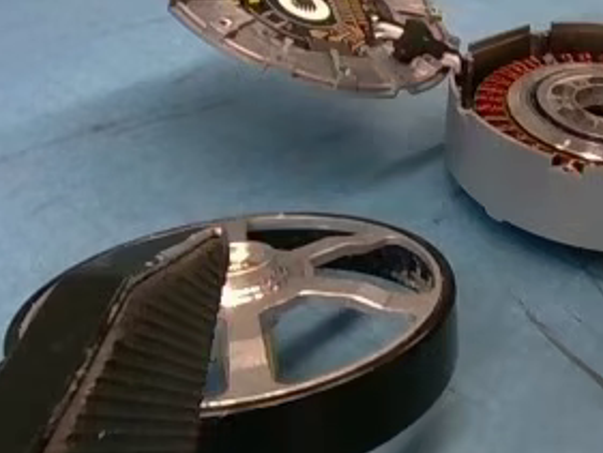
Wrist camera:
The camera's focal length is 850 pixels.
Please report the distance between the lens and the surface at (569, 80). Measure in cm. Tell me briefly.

From the lens, the surface at (569, 80) is about 23.8 cm away.

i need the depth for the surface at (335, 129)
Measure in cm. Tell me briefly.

In camera coordinates, the surface at (335, 129) has a depth of 27.3 cm.

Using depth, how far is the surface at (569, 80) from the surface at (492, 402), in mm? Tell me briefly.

The surface at (492, 402) lies at a distance from the surface at (569, 80) of about 107 mm.

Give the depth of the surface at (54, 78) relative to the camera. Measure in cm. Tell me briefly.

From the viewpoint of this photo, the surface at (54, 78) is 30.0 cm away.

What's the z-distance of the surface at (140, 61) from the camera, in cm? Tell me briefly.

From the lens, the surface at (140, 61) is about 31.2 cm away.

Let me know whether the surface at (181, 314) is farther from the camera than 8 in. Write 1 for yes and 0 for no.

0

